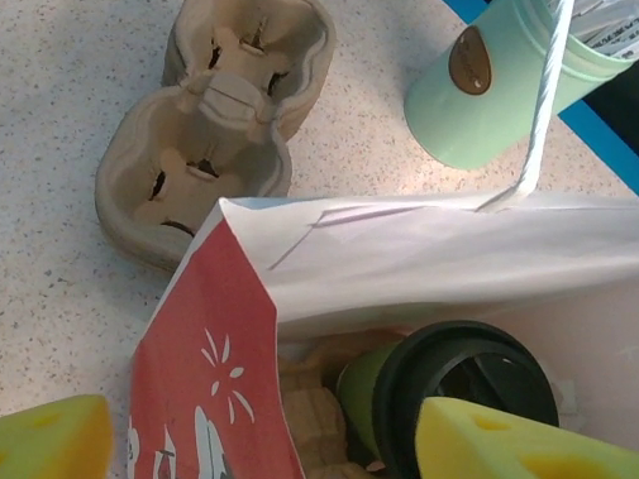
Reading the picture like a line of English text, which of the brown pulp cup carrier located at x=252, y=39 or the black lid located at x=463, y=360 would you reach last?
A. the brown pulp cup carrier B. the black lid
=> B
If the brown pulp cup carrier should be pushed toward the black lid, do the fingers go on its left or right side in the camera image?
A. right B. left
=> B
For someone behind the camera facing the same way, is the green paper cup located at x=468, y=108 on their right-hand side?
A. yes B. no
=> A
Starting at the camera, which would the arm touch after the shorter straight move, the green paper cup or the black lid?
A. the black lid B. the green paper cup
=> A
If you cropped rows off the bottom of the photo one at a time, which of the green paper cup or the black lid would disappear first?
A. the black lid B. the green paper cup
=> A
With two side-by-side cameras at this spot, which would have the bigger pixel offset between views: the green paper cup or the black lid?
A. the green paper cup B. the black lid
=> B
